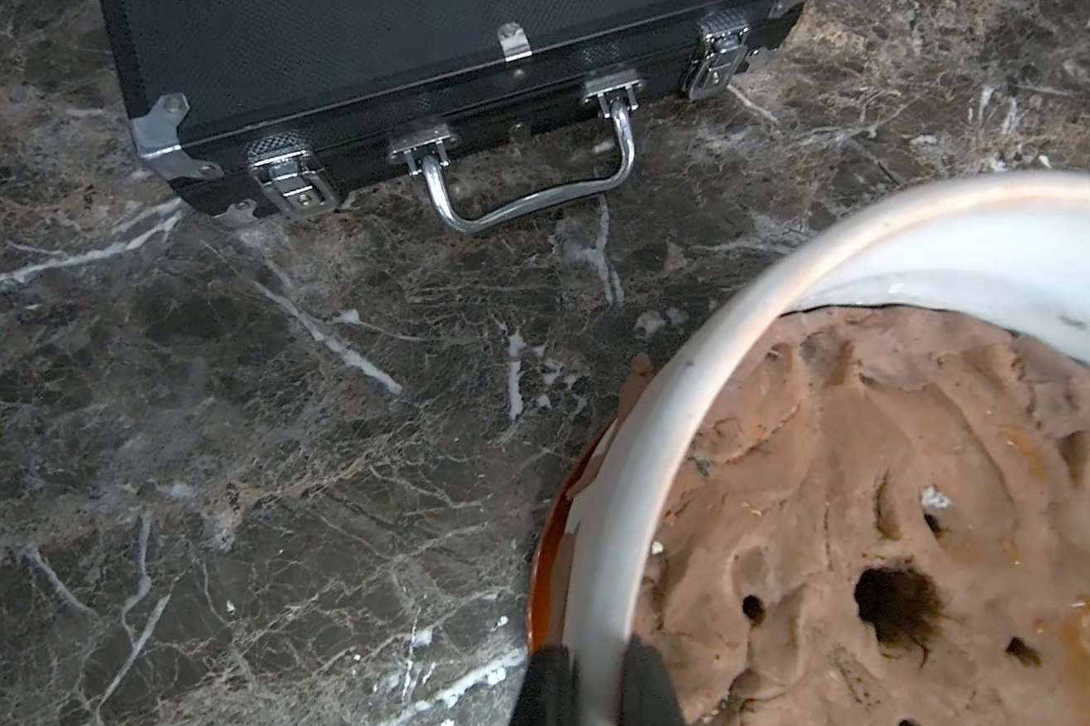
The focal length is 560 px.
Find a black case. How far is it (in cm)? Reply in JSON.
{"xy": [353, 26], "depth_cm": 22.6}
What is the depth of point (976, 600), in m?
0.136
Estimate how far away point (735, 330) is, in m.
0.099
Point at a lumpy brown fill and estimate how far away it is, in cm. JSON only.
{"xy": [824, 580], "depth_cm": 13.4}
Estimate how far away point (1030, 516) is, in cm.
14.0
